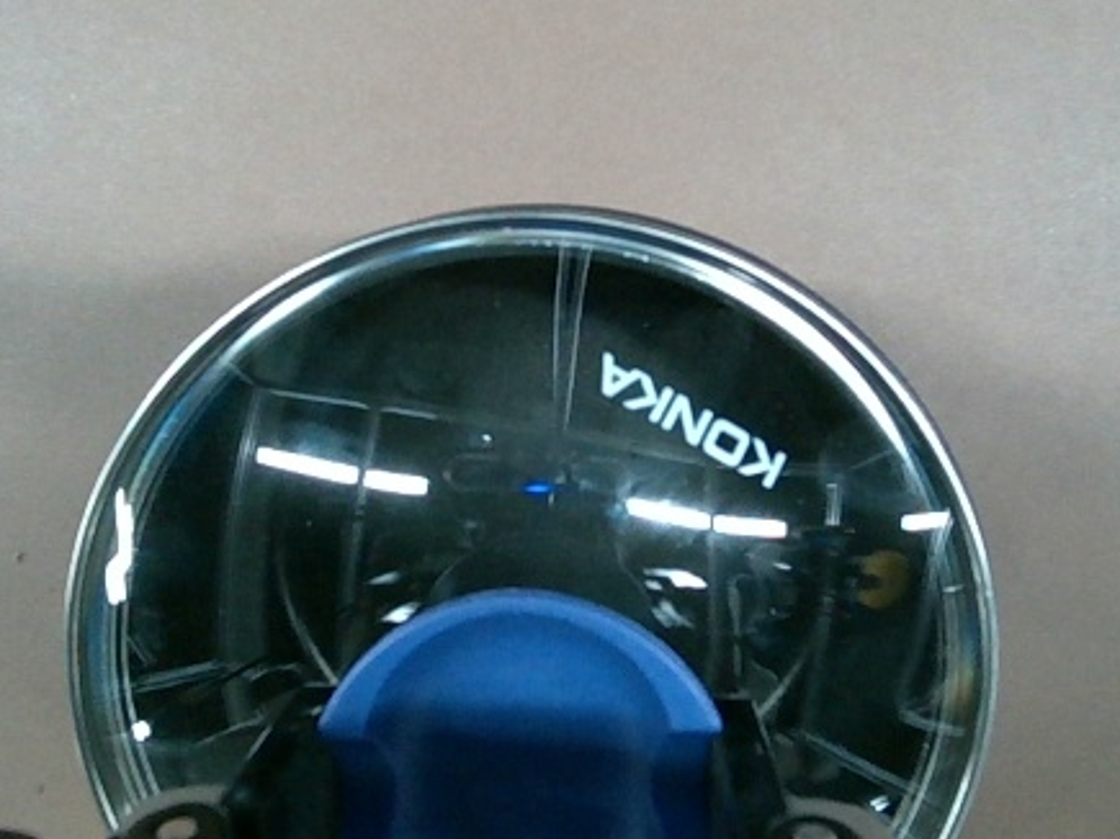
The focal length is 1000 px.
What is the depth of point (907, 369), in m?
0.263
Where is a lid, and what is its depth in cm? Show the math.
Location: (583, 405)
Opposite edges: (91, 500), (985, 556)
Apparent size = √((985 - 91)² + (556 - 500)²) = 896 px
Actual size ≈ 16.1 cm
Distance = focal length × actual size / apparent size = 1000 × 16.1 / 896 = 18.0 cm
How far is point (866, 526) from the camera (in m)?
0.183
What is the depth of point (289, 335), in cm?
18.0
